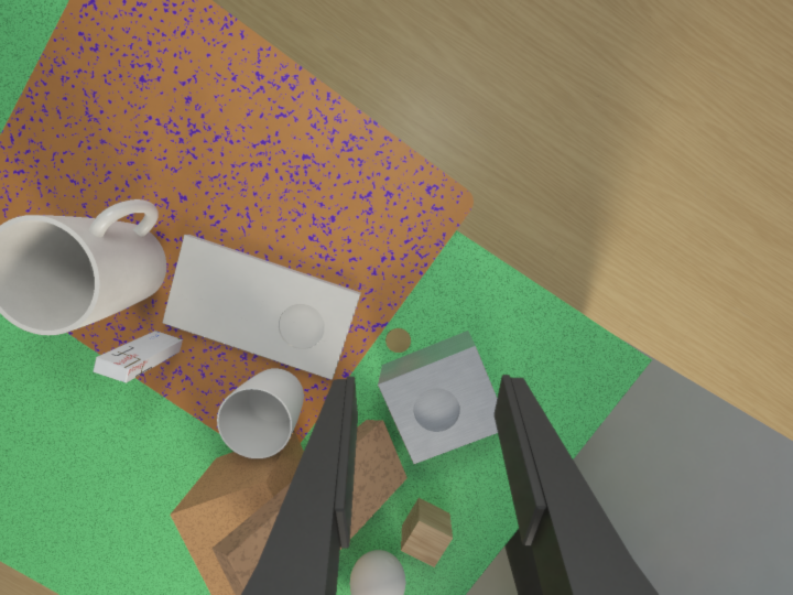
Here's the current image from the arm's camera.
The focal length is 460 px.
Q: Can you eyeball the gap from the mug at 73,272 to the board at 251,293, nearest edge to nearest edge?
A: 1.1 centimeters.
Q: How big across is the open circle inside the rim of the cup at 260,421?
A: 6.1 centimeters.
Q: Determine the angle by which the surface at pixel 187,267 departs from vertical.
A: 90°.
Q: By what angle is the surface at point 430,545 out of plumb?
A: 90°.
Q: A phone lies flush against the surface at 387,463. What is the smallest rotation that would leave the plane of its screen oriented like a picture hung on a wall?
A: 38°.
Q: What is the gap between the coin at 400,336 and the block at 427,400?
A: 0.4 centimeters.
